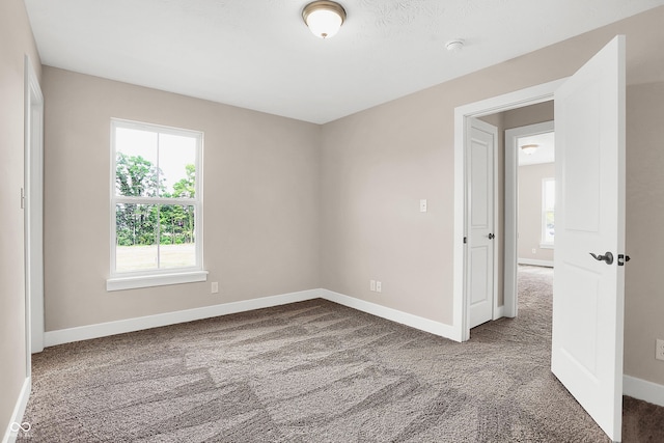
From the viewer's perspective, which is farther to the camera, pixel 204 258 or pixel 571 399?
pixel 204 258

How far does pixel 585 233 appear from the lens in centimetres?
206

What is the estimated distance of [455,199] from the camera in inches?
126

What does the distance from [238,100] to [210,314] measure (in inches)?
97.8

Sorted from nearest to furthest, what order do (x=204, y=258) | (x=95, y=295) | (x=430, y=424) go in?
1. (x=430, y=424)
2. (x=95, y=295)
3. (x=204, y=258)

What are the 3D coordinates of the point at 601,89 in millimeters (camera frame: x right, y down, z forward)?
(1523, -745, 1918)

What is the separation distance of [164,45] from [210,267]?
2.29 m

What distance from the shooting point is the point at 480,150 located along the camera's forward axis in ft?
12.0

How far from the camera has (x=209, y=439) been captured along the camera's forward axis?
5.83 ft

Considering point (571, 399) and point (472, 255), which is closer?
point (571, 399)

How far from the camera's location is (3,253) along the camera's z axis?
5.38 feet

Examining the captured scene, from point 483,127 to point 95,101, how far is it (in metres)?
3.88

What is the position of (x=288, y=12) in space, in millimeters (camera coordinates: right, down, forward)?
(-279, -1349, 2193)

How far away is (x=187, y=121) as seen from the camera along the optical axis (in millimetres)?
3738

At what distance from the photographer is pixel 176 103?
3.67 m

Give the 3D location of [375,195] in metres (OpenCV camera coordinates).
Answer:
(0.52, -0.31, 4.10)

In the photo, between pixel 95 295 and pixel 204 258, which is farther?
pixel 204 258

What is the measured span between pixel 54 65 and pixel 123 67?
594 mm

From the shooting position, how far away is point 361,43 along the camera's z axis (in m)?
2.58

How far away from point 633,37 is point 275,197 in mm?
3636

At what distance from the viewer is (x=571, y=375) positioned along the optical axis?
7.26ft

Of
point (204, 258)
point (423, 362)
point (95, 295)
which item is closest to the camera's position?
point (423, 362)

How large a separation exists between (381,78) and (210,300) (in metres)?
3.03
